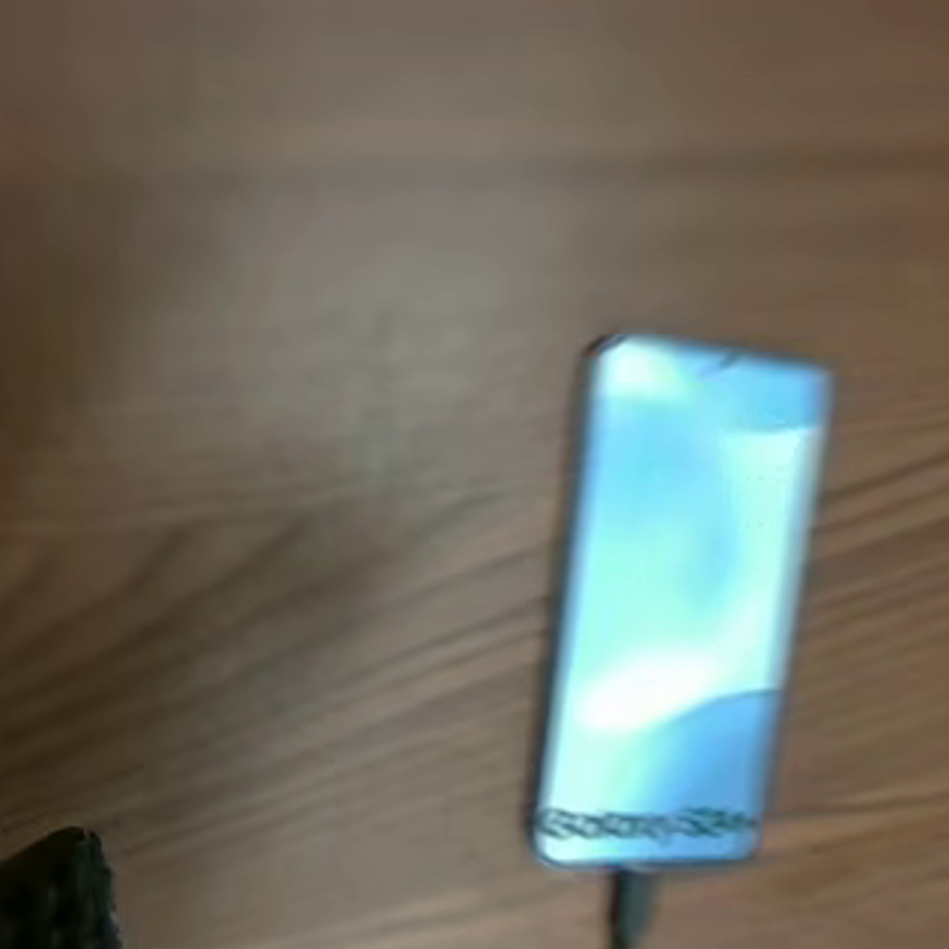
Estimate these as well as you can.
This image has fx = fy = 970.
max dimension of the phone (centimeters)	15.9
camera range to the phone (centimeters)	28.3
